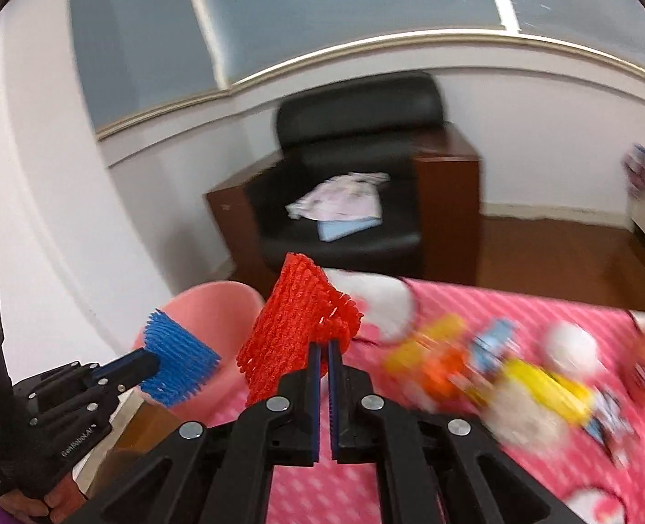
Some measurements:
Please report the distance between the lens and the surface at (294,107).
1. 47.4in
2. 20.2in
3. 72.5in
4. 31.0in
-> 1. 47.4in
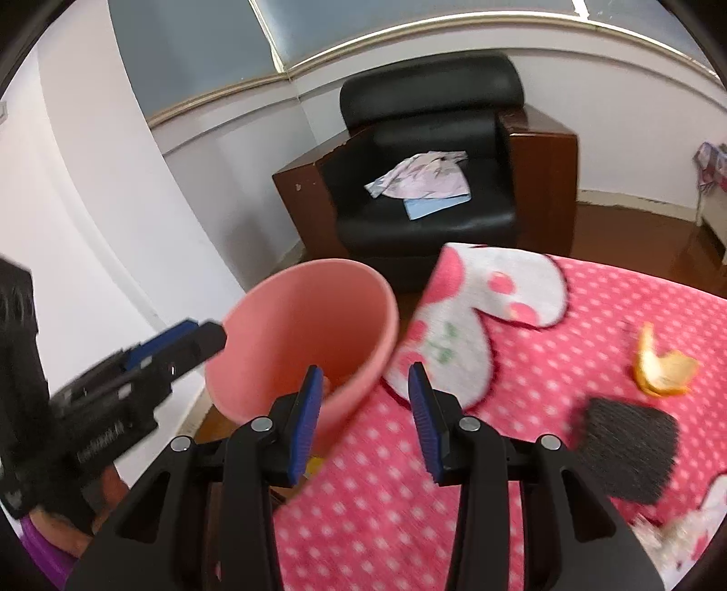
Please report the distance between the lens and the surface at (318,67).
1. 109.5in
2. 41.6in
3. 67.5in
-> 2. 41.6in
